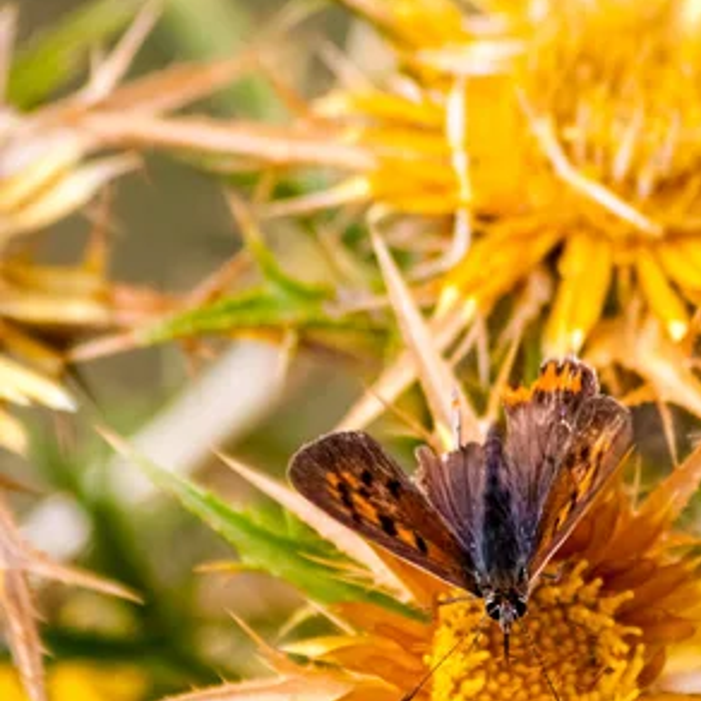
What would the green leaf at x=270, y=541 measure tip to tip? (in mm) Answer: 26 mm
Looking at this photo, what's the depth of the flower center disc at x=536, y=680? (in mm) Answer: 165 mm
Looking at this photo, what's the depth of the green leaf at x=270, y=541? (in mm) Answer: 170 mm
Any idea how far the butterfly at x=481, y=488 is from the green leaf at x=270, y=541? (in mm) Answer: 17 mm
